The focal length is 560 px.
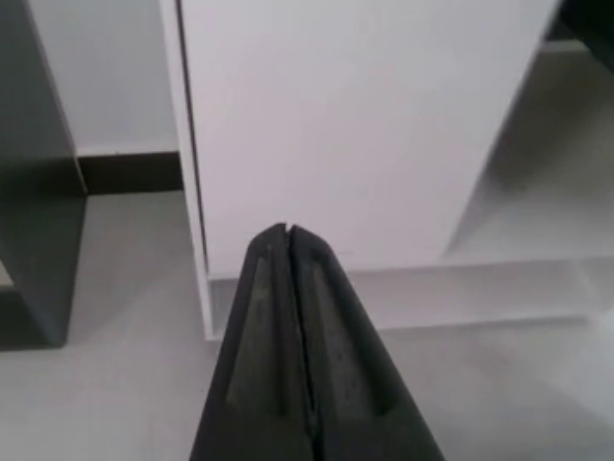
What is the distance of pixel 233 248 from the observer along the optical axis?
0.422 m

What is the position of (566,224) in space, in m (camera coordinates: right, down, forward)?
(0.220, -0.004, 0.508)

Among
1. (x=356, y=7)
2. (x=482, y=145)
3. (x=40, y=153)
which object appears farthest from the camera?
(x=40, y=153)

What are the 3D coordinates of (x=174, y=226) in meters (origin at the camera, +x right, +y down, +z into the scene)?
(-0.149, -0.004, 0.620)

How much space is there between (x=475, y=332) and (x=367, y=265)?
17.6 centimetres

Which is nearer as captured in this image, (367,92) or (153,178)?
(367,92)

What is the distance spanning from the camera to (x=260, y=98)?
1.055 feet

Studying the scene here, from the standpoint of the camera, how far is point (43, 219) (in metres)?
0.483

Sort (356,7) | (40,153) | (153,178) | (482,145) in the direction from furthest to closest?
(153,178) → (40,153) → (482,145) → (356,7)

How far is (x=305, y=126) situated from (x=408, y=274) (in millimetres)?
256

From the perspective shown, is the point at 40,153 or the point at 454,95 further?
the point at 40,153

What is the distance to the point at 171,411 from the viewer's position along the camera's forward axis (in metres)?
0.484

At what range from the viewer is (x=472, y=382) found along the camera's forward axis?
535mm

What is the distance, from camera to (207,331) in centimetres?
51.1

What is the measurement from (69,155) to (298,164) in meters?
0.328

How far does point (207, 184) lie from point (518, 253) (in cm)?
27.1

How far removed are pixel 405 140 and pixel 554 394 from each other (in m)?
0.317

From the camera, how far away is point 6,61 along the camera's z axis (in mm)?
414

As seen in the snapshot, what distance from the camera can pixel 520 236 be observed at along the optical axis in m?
0.495

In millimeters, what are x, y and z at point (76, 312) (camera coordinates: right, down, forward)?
(-233, 82, 541)

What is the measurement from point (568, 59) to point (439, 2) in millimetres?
361

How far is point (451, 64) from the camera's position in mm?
324
